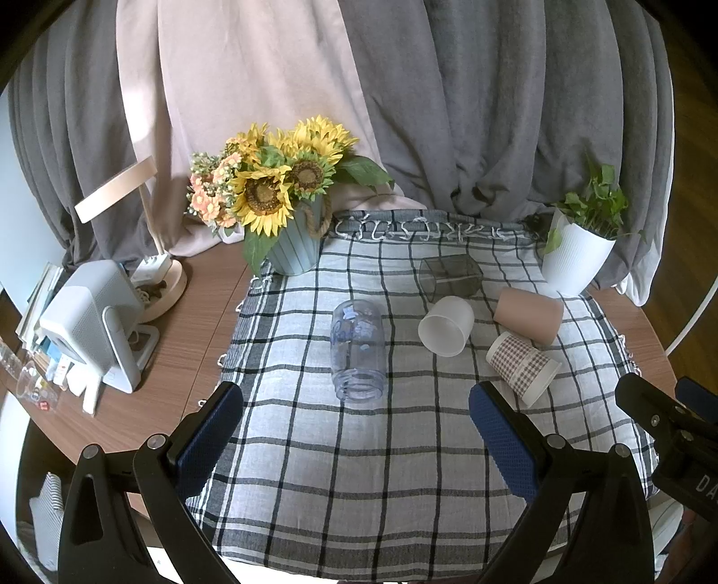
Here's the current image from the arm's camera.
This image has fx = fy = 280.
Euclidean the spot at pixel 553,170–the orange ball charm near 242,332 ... can't see any orange ball charm
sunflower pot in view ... yes
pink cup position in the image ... 528,315
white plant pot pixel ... 575,256
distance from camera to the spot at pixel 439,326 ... 13.7 in
